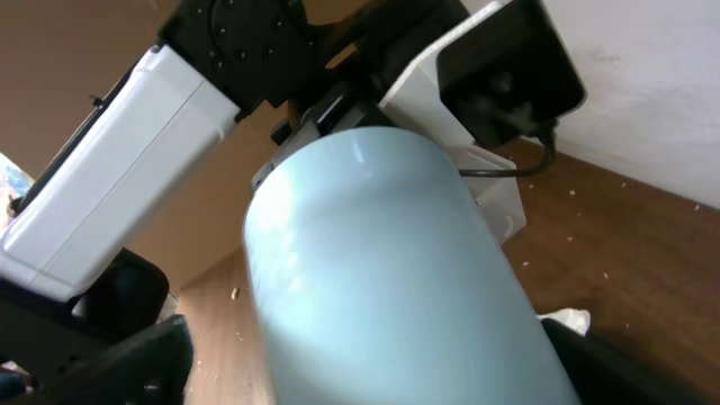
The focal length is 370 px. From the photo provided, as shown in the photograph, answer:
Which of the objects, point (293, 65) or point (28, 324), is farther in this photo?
point (28, 324)

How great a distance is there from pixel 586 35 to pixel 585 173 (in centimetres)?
19.4

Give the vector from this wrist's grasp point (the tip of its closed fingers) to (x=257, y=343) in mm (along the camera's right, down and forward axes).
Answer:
(-165, 201, 509)

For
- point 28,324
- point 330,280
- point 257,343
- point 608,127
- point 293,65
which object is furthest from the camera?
point 257,343

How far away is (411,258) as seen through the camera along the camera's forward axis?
0.072 meters

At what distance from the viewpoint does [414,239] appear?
0.244 ft

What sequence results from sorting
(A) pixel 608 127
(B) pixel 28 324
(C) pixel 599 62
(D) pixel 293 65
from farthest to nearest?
1. (A) pixel 608 127
2. (C) pixel 599 62
3. (B) pixel 28 324
4. (D) pixel 293 65

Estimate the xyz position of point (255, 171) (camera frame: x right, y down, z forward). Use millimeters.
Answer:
(-239, -72, 866)

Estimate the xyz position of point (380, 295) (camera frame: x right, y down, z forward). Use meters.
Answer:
(0.005, 0.018, 0.069)

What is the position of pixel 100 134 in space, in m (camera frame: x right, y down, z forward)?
(-0.140, -0.037, 0.198)

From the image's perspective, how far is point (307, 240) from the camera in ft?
0.264

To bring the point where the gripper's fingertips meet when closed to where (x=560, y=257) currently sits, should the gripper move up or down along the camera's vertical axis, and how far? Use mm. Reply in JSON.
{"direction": "down", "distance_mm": 32}

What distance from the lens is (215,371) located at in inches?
23.86

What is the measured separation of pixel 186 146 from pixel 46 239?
104 millimetres

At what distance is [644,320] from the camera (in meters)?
0.342

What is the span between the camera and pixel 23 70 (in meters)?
0.665

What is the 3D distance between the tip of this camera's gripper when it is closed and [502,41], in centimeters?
11.0

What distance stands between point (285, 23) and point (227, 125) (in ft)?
0.207

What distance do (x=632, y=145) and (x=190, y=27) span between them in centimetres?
50.2

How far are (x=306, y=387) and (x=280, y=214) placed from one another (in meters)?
0.038

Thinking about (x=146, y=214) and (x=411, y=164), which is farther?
(x=146, y=214)

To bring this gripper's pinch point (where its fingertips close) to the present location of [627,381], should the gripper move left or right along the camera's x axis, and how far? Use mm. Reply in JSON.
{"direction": "right", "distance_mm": 49}

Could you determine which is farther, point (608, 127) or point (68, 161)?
point (608, 127)

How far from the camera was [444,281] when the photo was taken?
0.227 ft

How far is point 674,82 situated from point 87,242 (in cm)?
51.4

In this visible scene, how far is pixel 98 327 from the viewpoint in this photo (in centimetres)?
24.8

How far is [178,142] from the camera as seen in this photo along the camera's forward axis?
0.204 m
